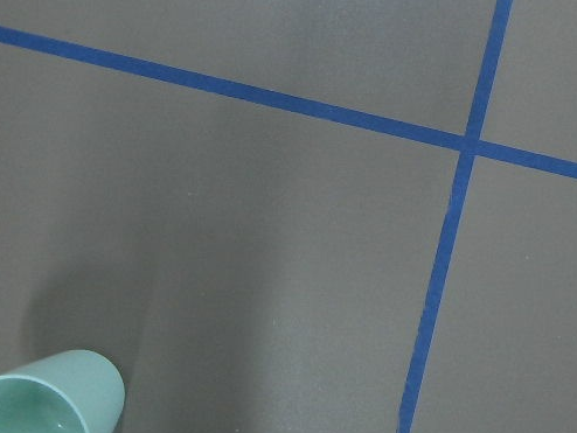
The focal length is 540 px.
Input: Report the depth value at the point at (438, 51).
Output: About 13.4 inches.
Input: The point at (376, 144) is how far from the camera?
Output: About 13.5 inches.
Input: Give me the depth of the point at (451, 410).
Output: About 13.8 inches.
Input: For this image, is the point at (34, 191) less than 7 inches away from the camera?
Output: No.
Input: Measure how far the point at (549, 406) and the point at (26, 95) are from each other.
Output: About 15.5 inches.
